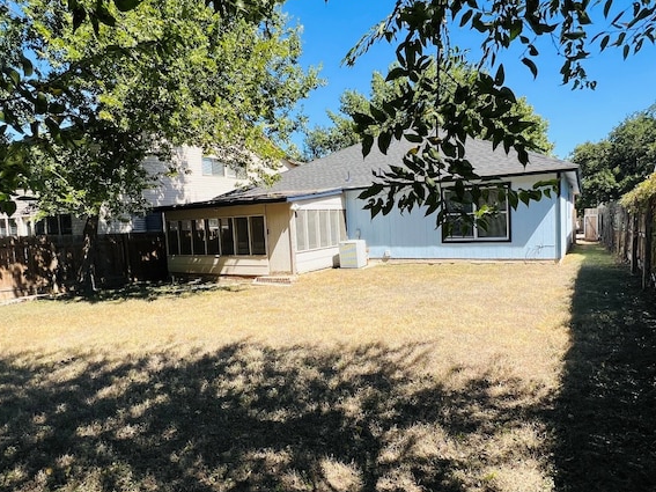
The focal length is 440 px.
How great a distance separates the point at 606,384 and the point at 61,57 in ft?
37.5

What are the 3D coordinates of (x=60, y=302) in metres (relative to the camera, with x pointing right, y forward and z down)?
(-6.18, 10.29, 1.31)

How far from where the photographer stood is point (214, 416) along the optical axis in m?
3.63

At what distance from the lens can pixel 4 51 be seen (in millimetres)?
2489

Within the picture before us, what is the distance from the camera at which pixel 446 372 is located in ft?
14.1

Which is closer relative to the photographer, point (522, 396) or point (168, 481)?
point (168, 481)

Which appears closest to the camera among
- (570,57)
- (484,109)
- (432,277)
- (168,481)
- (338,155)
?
(484,109)

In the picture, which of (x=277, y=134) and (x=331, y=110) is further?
(x=331, y=110)

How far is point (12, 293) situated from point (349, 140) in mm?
26479

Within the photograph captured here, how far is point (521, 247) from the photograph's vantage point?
41.5 ft

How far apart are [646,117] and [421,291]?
109ft

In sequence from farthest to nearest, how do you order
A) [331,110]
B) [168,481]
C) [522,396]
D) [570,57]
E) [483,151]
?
1. [331,110]
2. [483,151]
3. [522,396]
4. [168,481]
5. [570,57]

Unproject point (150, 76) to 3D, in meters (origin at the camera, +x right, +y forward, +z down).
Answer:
(-0.83, 2.08, -0.79)

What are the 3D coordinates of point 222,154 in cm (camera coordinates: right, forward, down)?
(-272, 1141, -236)

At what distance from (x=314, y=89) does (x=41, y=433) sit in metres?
11.2

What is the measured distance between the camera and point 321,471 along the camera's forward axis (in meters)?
2.74

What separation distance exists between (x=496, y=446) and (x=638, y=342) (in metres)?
3.12

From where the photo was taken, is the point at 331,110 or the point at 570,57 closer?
the point at 570,57

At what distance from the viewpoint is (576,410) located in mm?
3330

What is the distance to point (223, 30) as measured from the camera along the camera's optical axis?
10.2 metres

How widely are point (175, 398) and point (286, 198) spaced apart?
334 inches

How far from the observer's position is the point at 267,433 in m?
3.29

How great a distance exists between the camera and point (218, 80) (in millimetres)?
9360
